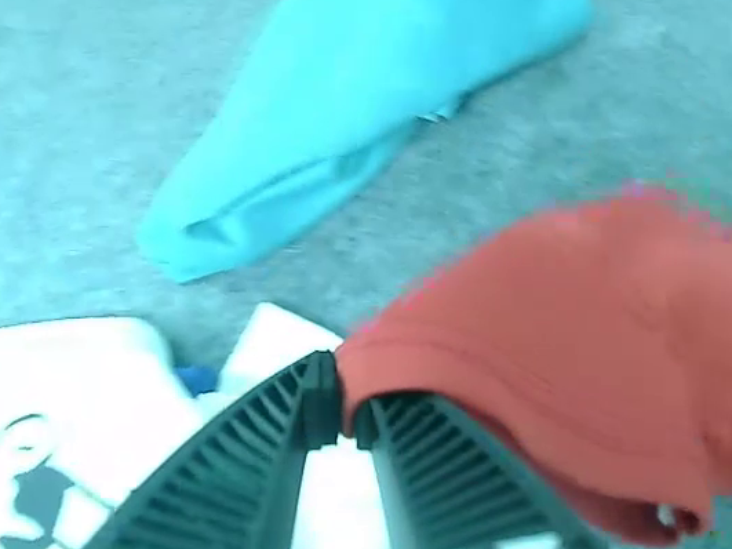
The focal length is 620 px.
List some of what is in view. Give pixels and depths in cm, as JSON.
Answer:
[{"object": "white shirt", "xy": [50, 403], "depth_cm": 26.5}]

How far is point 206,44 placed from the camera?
0.379 metres

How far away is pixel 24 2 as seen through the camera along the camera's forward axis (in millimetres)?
419

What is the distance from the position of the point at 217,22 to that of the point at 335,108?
14.7cm

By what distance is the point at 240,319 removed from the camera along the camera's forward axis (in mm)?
324

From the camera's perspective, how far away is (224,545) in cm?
8.2

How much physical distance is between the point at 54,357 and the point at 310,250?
130 millimetres

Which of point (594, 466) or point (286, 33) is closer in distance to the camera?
point (594, 466)

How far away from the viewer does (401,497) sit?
0.307 feet

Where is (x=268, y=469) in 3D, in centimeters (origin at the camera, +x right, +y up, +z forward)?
(-1.5, -3.0, 9.6)

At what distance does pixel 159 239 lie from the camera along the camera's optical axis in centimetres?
30.9

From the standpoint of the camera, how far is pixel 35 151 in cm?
38.2

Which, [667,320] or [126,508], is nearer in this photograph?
[126,508]

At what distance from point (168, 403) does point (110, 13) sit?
0.895 ft

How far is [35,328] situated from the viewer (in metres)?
0.334

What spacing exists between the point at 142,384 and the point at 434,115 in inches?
7.24

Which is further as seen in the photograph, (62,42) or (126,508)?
(62,42)

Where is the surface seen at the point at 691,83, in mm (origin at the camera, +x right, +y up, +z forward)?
(165, 97, 313)
